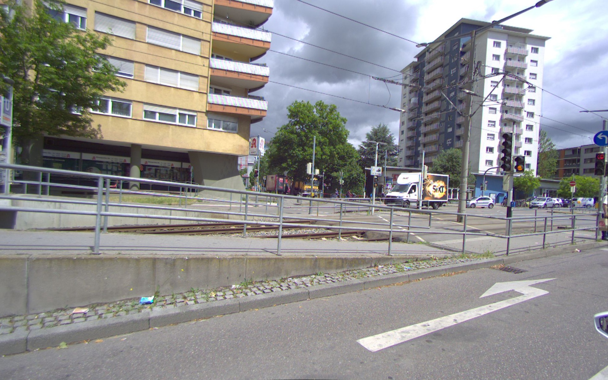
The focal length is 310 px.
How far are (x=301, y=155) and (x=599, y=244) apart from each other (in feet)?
85.7

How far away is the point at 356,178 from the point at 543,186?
41491mm

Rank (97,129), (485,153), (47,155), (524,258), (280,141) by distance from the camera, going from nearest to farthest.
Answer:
(524,258) < (97,129) < (47,155) < (280,141) < (485,153)

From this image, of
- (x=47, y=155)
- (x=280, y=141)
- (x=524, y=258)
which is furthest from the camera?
(x=280, y=141)

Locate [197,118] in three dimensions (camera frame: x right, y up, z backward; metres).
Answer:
(-8.72, 5.70, -25.01)

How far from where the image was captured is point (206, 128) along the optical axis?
83.1 ft

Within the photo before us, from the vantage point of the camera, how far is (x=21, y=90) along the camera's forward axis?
15844 millimetres

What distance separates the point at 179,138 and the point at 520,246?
75.6 feet

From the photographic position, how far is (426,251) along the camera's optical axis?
22.0 feet

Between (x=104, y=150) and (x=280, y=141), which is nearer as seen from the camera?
(x=104, y=150)

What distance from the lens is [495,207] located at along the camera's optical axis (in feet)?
101

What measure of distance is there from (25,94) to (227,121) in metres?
13.4

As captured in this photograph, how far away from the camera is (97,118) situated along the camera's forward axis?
21.9m

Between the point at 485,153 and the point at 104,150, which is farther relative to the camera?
the point at 485,153

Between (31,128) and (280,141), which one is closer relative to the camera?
(31,128)

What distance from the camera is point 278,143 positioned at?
1289 inches

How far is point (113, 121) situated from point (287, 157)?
1610cm

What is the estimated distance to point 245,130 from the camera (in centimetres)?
2683

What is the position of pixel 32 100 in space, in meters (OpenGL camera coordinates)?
(-16.06, 5.15, -18.28)

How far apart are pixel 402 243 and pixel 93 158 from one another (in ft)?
86.2

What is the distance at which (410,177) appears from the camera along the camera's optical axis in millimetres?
27424

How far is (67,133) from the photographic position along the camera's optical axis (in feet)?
71.7

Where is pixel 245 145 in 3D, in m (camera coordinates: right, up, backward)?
(-5.27, 3.91, -26.88)
